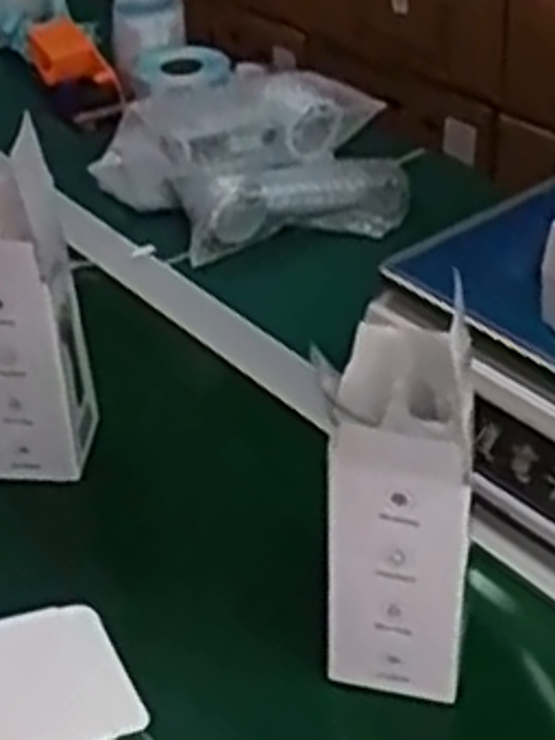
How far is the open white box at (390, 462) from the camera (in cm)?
69.0
